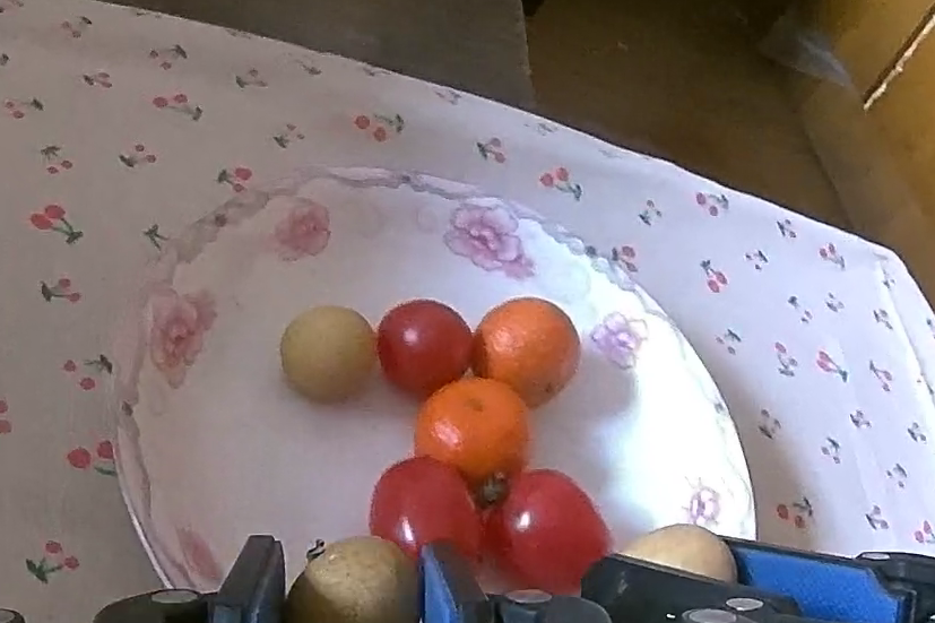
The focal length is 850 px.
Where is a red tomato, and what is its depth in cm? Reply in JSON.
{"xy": [422, 346], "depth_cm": 23.8}
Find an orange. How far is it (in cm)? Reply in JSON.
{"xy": [525, 349], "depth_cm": 24.3}
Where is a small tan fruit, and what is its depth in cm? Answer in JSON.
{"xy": [353, 621], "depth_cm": 14.0}
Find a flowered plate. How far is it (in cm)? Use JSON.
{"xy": [181, 323], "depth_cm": 22.0}
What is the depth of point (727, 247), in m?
0.361
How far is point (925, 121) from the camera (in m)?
0.850
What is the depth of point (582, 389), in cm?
27.1
